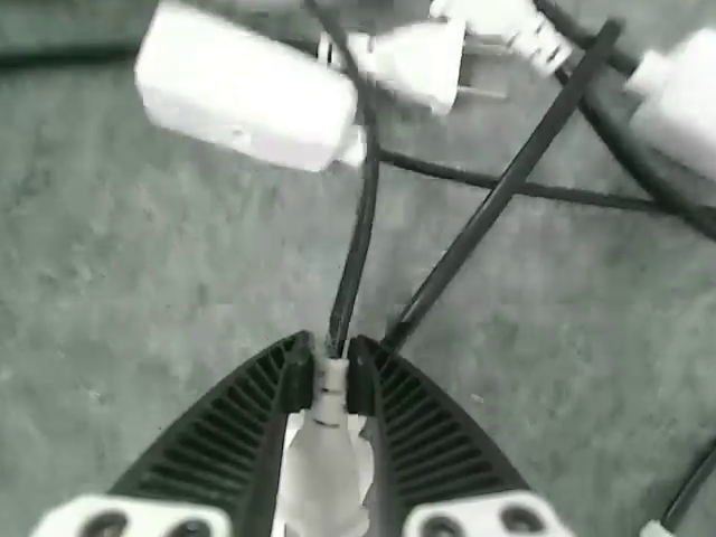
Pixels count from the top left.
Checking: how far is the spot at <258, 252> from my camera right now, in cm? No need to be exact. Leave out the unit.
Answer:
15
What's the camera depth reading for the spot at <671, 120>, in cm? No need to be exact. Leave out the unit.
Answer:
13
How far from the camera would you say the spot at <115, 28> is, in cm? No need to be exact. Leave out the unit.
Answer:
14
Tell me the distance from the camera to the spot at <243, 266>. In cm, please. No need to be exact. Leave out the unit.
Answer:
15
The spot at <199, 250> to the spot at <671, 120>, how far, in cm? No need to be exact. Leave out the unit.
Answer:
13
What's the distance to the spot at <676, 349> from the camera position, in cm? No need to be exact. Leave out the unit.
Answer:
15
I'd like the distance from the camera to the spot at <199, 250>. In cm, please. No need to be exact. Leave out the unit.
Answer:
15
